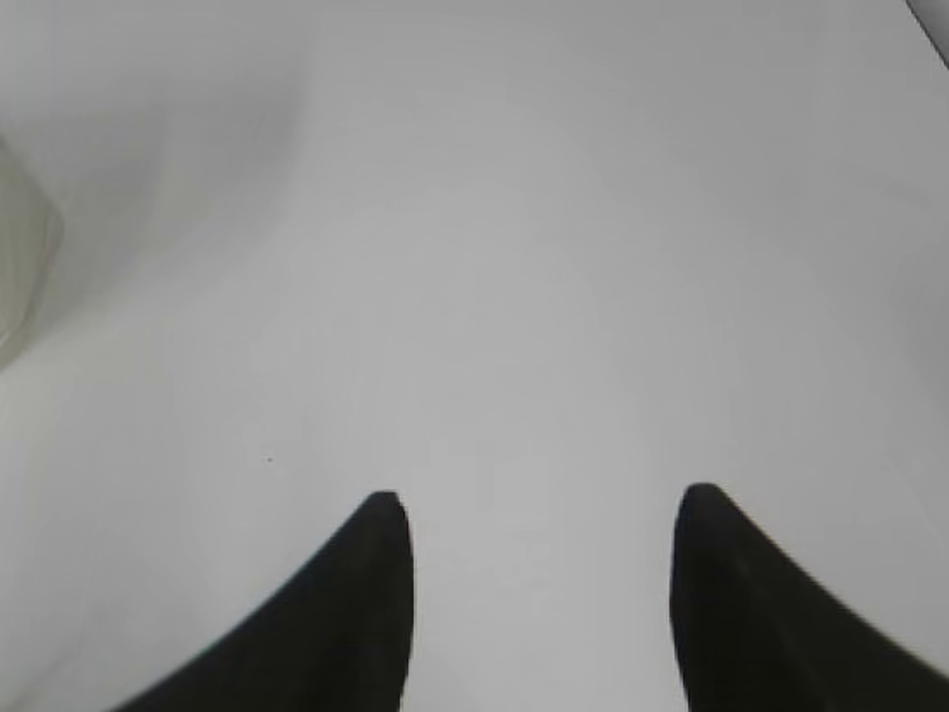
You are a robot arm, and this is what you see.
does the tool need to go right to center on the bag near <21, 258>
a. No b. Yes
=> a.
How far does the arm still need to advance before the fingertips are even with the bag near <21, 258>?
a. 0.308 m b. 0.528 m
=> a.
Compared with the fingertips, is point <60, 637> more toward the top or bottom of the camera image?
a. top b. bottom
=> b.
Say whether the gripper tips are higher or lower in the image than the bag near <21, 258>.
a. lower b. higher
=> a.
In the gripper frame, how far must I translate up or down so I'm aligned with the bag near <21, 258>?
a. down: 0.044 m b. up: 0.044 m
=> a.
